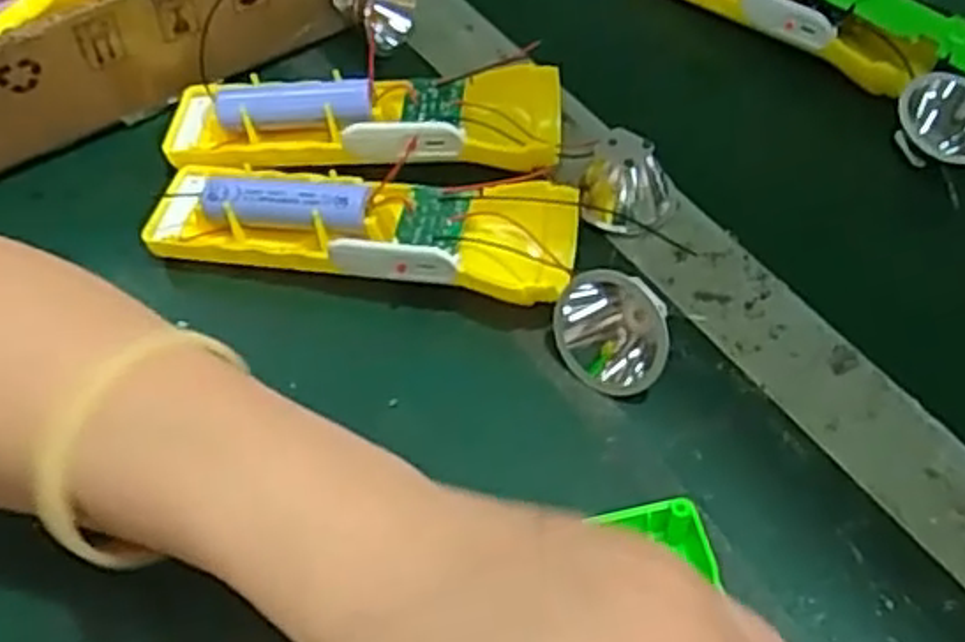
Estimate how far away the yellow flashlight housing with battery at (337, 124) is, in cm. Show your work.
Endpoints: (172, 117), (562, 117)
Real span ≈ 16.4 cm
Span in the image = 562 - 172 = 390 px
Focal length ≈ 980 px
Distance = focal length · real span / span in the image = 980 · 16.4 / 390 = 41.2 cm
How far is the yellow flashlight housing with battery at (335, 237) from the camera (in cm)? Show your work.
Endpoints: (140, 232), (578, 243)
Real span ≈ 16.9 cm
Span in the image = √((578 - 140)² + (243 - 232)²) = 438 px
Distance = focal length · real span / span in the image = 980 · 16.9 / 438 = 37.8 cm
